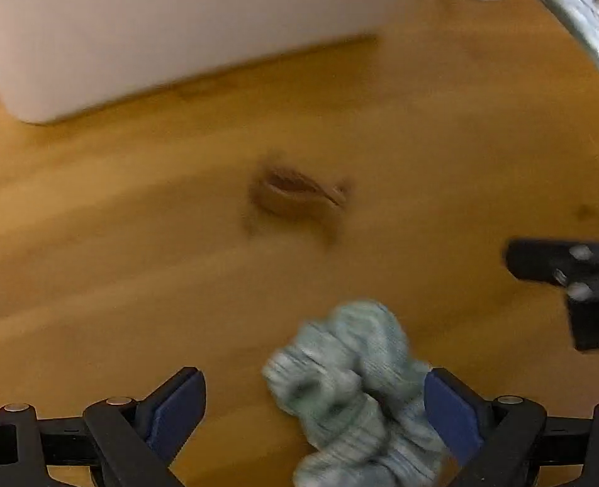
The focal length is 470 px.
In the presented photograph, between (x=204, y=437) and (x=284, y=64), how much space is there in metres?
0.237

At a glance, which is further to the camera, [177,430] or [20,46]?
[20,46]

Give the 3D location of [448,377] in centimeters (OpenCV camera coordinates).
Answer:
(4.3, 3.8, 12.5)

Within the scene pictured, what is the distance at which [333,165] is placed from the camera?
0.888 feet

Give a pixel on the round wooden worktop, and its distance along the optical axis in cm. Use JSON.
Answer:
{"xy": [129, 243], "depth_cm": 23.2}

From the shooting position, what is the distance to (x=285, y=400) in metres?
0.199

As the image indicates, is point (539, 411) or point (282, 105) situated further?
point (282, 105)

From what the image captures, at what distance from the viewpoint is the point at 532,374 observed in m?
0.230

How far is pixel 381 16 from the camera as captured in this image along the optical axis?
30.1 cm

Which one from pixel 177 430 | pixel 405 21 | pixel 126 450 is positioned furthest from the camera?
pixel 405 21

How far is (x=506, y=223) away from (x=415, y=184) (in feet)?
0.208

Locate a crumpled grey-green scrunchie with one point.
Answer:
[355, 406]

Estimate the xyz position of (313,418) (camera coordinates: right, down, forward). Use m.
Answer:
(0.006, 0.073, 0.187)

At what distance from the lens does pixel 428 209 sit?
267 mm

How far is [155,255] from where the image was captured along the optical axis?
0.758 ft

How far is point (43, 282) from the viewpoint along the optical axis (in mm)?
215

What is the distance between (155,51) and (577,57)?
39.4cm

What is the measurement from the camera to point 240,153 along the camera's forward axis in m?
0.265

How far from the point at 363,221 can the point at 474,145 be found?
107 millimetres
